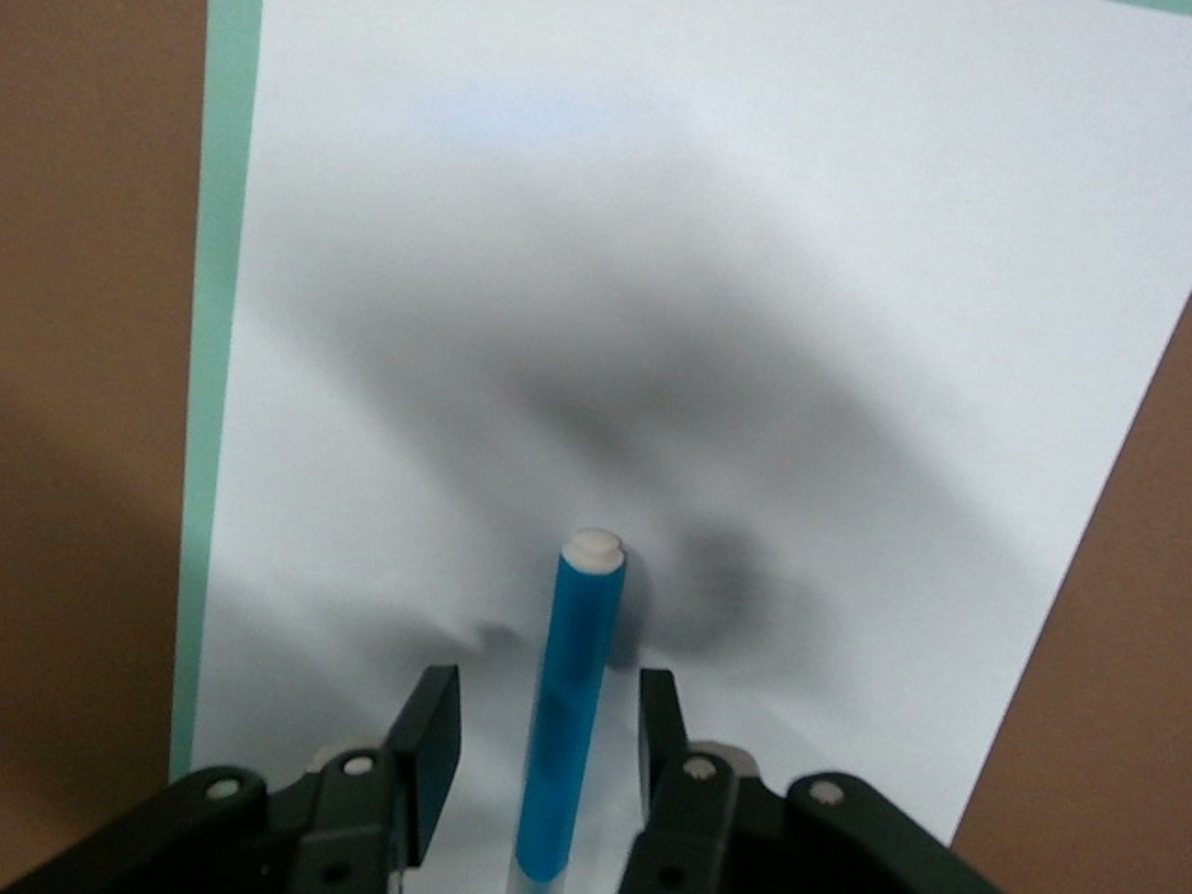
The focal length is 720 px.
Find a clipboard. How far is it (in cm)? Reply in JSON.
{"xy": [783, 336], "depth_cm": 16.4}
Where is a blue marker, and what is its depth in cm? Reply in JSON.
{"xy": [572, 716], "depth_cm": 18.0}
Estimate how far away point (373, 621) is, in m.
0.193
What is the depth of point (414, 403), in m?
0.176
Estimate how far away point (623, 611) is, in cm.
18.5
